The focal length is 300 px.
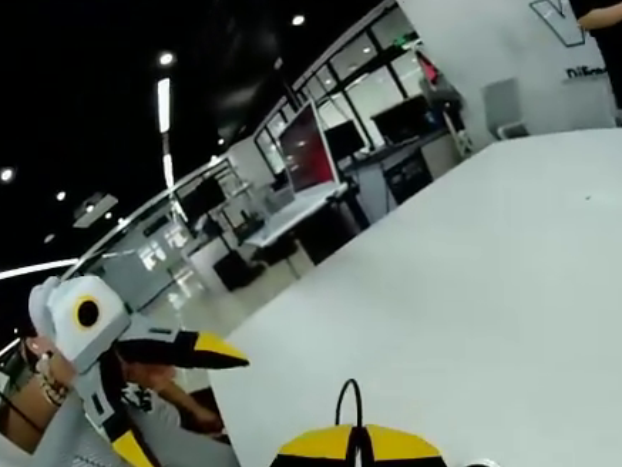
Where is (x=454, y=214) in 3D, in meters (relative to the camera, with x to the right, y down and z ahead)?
(0.276, -0.043, 0.539)

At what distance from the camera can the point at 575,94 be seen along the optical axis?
48.34 inches

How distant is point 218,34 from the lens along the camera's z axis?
2.389 m

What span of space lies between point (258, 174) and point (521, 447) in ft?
17.604

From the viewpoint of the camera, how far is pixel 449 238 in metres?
0.460

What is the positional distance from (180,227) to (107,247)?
57.84 inches

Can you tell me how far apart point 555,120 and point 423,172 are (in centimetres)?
111.0

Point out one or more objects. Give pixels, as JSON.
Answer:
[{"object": "ring", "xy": [350, 405]}]

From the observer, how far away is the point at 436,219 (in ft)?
1.843

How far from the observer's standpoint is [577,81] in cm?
119.0

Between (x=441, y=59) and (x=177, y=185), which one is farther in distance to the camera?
(x=177, y=185)

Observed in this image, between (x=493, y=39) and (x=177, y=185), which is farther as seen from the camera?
(x=177, y=185)

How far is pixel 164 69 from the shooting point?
251.0cm

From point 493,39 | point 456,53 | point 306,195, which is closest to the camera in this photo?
point 306,195

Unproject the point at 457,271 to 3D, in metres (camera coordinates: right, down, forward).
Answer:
(0.192, 0.047, 0.360)

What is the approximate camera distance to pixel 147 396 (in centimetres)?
71.8

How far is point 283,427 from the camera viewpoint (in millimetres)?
263

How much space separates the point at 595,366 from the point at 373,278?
14.11 inches
